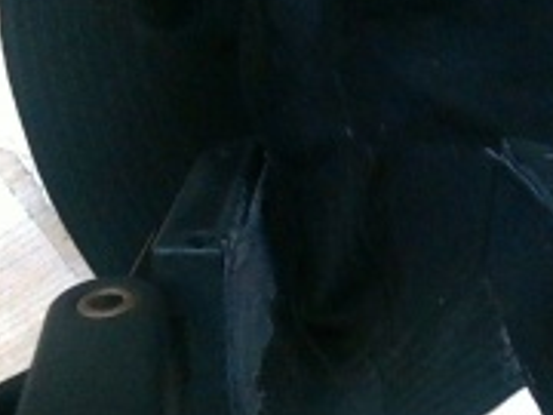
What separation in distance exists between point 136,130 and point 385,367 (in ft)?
0.324

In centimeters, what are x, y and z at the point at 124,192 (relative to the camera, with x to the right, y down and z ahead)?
(-4.5, -0.5, 20.3)

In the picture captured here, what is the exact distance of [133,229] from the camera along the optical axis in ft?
0.667

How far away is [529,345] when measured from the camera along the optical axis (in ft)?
0.292

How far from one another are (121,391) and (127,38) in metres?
0.155

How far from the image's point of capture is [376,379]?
0.584ft

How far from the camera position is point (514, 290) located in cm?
9.4

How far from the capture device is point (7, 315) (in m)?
0.219

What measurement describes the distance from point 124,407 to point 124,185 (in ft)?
0.486

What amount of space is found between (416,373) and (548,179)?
4.09 inches

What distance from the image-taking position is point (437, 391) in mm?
185

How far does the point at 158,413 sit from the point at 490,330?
13.9 cm

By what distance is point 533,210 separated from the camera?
0.086 m

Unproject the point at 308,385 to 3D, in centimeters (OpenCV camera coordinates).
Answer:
(0.9, 4.6, 17.6)

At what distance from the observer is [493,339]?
0.595 ft

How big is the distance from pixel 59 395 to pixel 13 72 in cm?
17.6

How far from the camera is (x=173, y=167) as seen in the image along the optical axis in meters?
0.197

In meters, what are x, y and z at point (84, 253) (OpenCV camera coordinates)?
(-0.059, 0.014, 0.210)
